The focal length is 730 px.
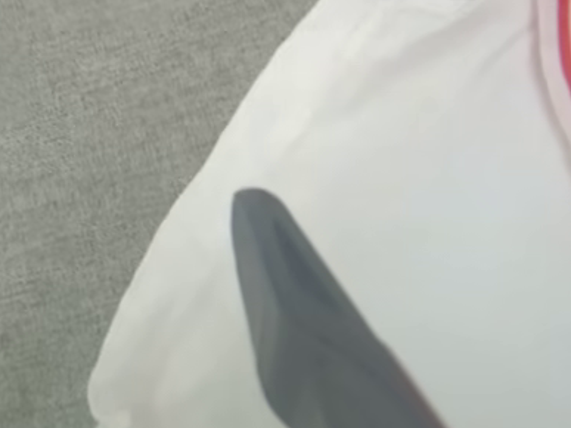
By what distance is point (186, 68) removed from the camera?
0.648ft

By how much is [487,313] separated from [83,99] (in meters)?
0.113

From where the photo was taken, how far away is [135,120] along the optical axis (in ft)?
0.628

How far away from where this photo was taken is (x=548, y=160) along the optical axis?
184 millimetres

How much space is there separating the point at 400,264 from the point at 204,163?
53mm

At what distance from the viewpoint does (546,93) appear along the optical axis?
0.187m

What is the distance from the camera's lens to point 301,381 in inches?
3.36

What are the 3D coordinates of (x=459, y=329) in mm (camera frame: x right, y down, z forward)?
(36, 25, 172)

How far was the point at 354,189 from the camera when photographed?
179 mm

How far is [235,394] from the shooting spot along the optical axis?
0.160m

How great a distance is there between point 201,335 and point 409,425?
9.6 cm

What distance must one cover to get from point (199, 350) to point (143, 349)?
0.013 metres

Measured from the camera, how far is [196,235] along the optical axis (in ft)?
0.569

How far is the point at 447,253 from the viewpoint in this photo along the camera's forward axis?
17.6cm

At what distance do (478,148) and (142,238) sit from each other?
3.25 inches

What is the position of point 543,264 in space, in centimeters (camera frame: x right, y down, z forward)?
(5.5, 1.1, 17.6)

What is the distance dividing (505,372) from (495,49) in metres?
0.077

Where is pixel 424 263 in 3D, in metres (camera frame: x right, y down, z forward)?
(0.030, 0.011, 0.175)
